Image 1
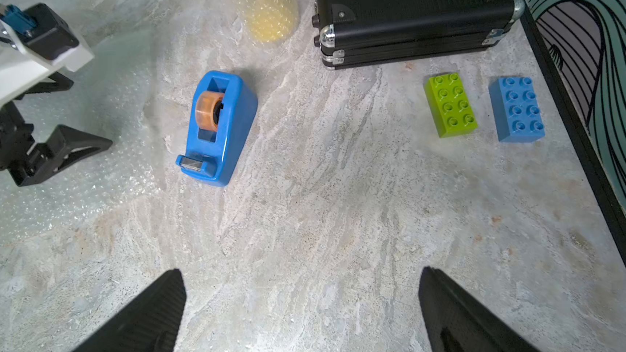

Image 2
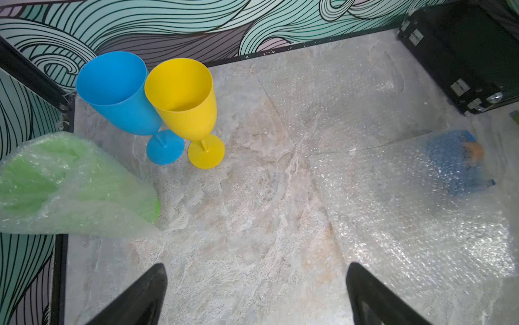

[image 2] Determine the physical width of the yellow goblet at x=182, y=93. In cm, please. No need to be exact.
7 centimetres
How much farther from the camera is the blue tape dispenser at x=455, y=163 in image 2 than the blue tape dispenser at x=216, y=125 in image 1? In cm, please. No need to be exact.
11 centimetres
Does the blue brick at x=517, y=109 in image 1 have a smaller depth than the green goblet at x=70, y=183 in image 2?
Nope
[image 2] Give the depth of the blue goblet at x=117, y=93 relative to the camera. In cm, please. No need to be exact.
27 centimetres
